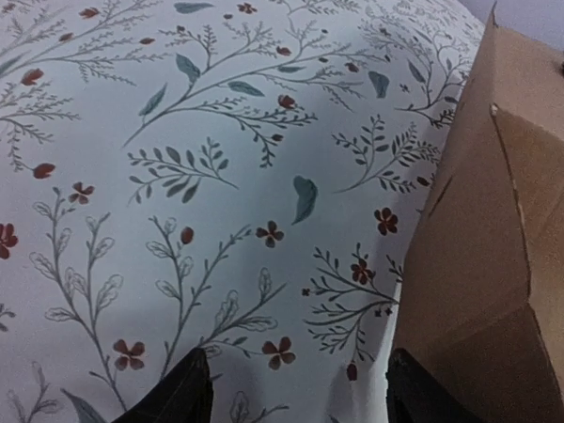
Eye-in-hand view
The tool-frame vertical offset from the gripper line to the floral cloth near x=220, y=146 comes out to 4.5 cm up.
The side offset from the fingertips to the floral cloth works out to 4.1 cm left.
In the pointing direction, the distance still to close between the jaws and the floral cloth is 9.7 cm.
